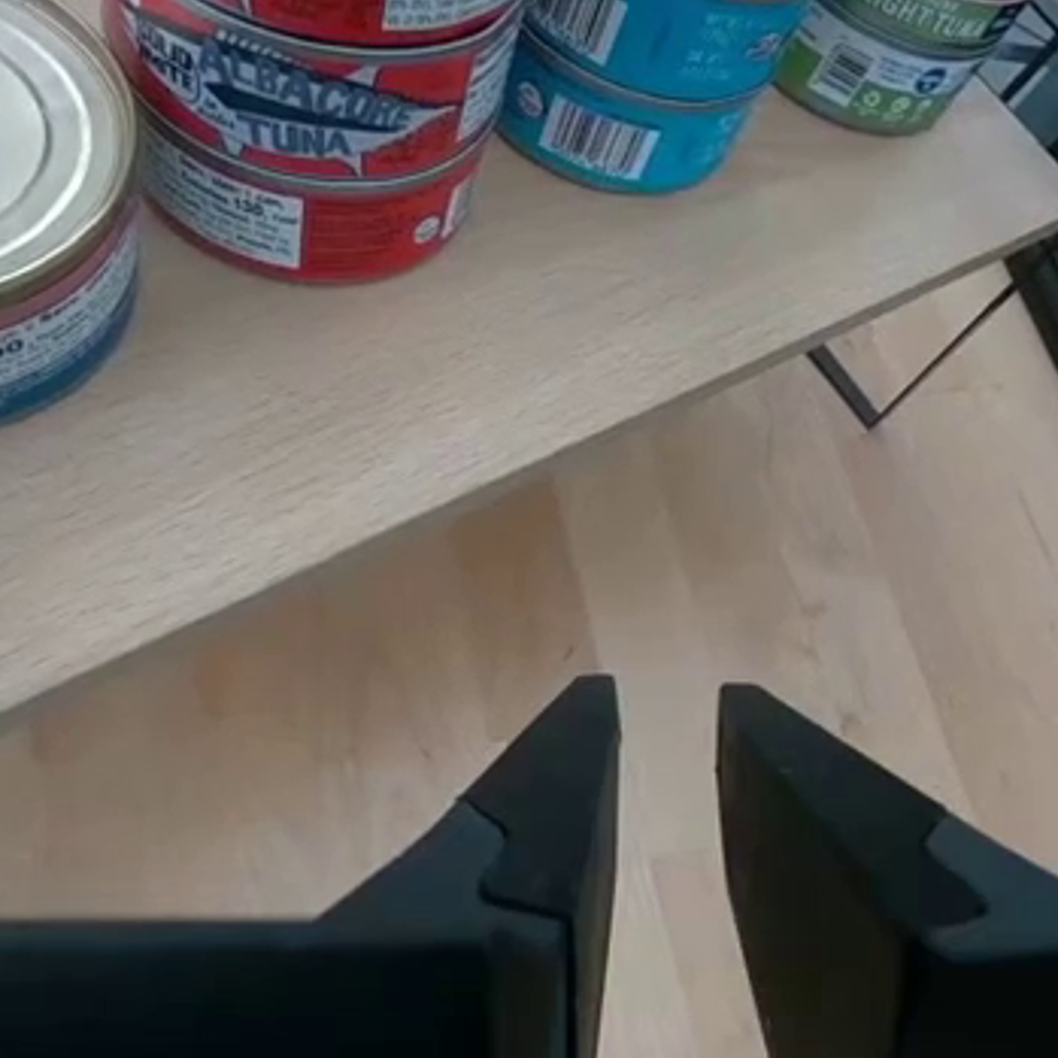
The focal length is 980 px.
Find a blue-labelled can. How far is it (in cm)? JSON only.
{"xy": [629, 143], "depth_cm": 25.2}
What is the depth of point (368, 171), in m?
0.198
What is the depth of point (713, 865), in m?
0.349
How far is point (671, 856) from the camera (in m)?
0.344
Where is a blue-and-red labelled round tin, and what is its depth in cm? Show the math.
Location: (307, 107)
Edges: (135, 84), (502, 95)
Span in pixels = sqrt((502 - 135)^2 + (95 - 84)^2) = 367 px
Actual span: about 7.2 cm
Depth = focal length * actual span / span in pixels = 980 * 7.2 / 367 = 19.2 cm
